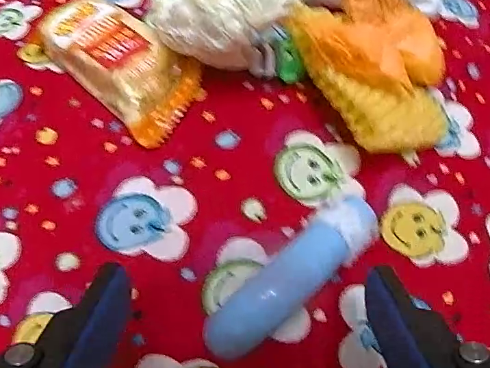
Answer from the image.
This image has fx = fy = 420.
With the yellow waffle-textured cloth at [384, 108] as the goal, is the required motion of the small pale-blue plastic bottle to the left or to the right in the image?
Right.
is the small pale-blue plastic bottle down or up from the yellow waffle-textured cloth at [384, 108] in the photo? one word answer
Down.
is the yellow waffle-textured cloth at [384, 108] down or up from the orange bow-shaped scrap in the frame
Down.
